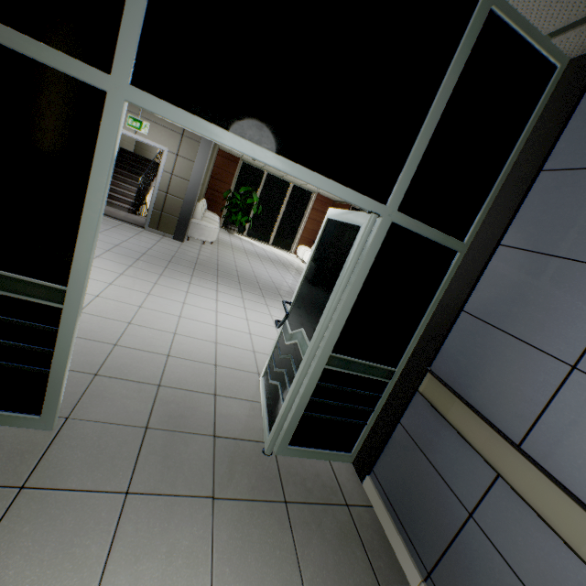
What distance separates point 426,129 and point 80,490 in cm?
286

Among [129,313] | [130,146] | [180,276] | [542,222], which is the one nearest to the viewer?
[542,222]

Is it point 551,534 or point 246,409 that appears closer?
point 551,534

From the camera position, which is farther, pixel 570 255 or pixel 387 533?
pixel 387 533

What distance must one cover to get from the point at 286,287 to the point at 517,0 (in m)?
6.60

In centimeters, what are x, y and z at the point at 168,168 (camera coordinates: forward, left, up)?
(752, 321, 321)

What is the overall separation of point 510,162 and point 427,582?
2690mm

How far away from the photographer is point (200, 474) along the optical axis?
1959mm

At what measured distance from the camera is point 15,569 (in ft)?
4.08

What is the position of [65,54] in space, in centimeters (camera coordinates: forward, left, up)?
(129, 100, 105)

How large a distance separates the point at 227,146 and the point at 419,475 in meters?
2.39

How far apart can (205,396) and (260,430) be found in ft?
1.96

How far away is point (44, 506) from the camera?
58.3 inches

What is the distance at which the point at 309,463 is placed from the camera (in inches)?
94.8

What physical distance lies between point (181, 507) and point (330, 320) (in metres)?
1.44

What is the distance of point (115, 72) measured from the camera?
4.43 ft

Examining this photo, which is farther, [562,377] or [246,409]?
[246,409]

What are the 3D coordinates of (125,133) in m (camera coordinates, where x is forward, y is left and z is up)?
(7.05, 4.02, 3.84)

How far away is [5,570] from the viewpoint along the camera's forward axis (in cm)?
123

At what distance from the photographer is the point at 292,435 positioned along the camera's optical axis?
2.37m

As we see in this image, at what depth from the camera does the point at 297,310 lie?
2.79 m

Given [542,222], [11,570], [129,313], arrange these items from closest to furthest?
[11,570]
[542,222]
[129,313]

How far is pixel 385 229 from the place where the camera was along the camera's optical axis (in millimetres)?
1923
